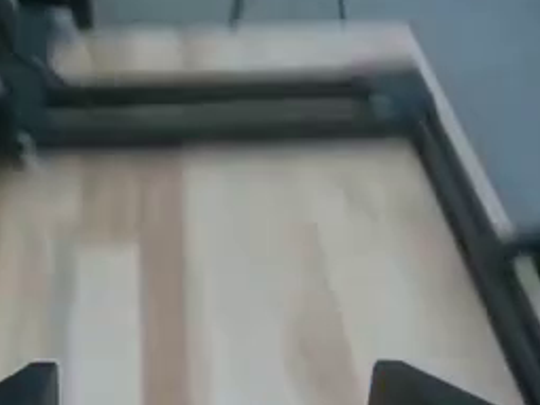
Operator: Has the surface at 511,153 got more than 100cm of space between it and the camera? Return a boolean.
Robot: True
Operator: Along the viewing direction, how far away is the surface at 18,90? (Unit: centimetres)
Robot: 54
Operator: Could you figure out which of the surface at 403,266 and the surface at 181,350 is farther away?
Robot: surface at 403,266
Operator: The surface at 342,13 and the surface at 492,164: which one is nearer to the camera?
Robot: surface at 492,164
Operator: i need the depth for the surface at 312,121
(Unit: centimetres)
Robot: 57
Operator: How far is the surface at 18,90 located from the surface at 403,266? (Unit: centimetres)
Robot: 32
